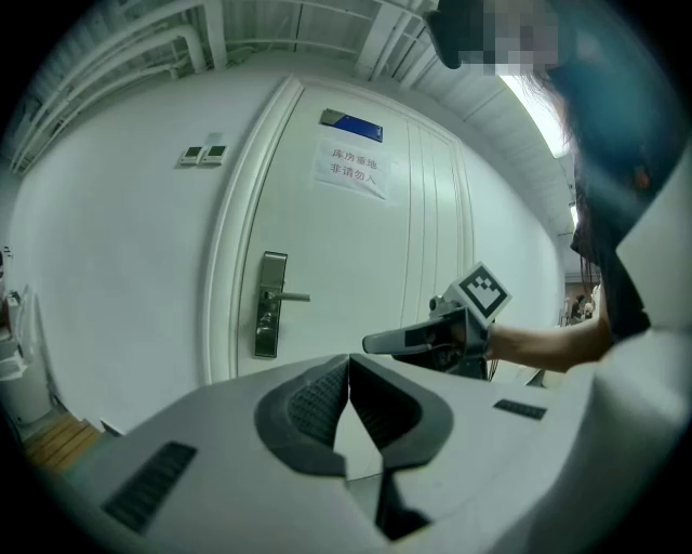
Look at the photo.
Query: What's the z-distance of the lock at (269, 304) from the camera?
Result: 45.9 centimetres
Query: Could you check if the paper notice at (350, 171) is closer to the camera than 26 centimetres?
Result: No
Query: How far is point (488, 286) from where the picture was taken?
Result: 16.6 centimetres
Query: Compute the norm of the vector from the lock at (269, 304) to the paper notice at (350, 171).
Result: 55.7 centimetres
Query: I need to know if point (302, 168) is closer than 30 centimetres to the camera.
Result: No
